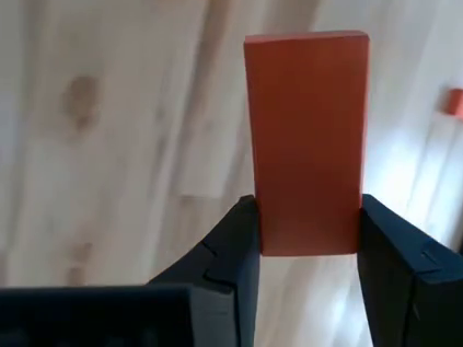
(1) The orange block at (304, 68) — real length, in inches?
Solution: About 2.3 inches, I think.
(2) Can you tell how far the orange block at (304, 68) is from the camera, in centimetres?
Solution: It's roughly 8.2 centimetres from the lens.
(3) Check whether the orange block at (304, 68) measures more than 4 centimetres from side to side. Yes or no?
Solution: No.
